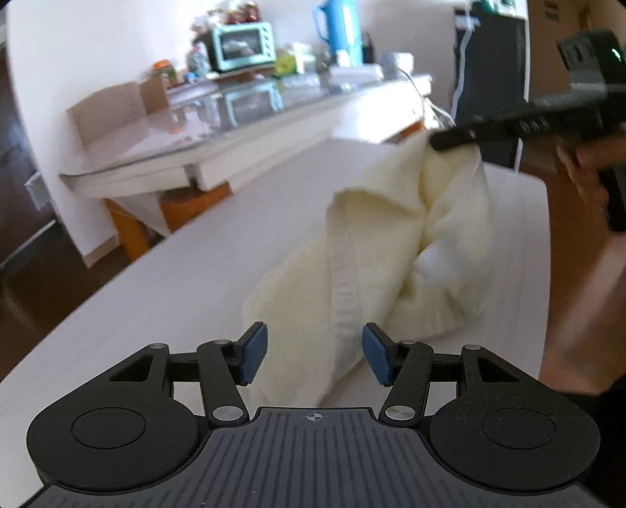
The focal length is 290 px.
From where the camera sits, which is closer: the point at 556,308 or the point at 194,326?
the point at 194,326

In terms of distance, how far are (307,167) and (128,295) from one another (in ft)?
1.019

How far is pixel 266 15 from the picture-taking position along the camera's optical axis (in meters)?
1.448

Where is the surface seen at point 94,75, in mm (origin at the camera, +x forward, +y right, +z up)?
(1047, -1229, 1030)

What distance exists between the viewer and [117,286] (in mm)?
274

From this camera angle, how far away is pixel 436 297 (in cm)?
18.9

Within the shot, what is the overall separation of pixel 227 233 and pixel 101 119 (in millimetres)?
1431

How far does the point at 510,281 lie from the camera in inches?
8.28

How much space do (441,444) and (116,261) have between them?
1895 mm

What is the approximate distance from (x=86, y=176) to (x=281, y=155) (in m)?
0.329

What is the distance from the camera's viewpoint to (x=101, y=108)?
1064 mm

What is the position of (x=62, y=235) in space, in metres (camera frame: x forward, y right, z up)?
(1.864, -2.205, 0.199)

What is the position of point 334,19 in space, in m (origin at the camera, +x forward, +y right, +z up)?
(0.786, 0.073, 0.850)

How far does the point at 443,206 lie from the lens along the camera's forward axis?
196 mm

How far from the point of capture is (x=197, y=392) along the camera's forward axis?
174 mm

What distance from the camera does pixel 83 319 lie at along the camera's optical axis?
23.7 cm

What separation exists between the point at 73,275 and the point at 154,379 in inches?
80.58

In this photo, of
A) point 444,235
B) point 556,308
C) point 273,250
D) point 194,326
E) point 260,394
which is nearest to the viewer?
point 260,394

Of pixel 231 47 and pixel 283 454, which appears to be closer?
pixel 283 454

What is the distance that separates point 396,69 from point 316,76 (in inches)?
14.81

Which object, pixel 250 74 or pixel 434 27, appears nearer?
pixel 434 27

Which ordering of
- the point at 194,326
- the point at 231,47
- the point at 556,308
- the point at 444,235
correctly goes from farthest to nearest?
the point at 231,47 → the point at 556,308 → the point at 194,326 → the point at 444,235

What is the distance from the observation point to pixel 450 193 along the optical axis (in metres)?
0.195
